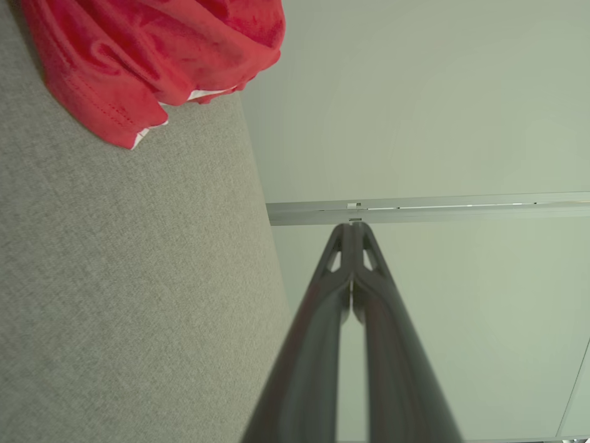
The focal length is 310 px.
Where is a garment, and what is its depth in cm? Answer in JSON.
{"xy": [148, 56], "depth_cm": 15.6}
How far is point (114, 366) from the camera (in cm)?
17.0
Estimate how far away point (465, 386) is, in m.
1.086
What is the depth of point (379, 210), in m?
0.805
